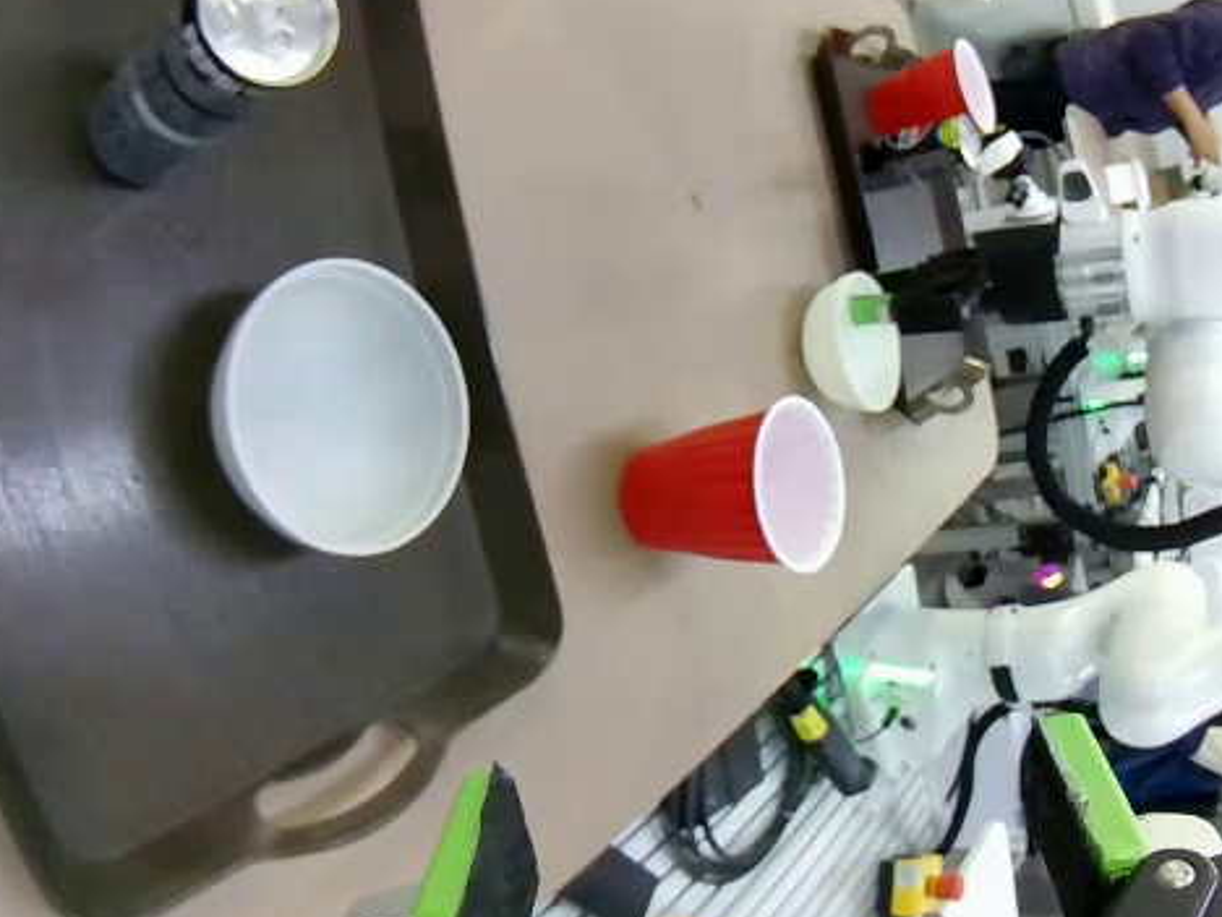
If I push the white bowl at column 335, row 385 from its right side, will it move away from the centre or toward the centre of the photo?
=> away from the centre
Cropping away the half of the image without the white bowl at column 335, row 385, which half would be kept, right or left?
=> left
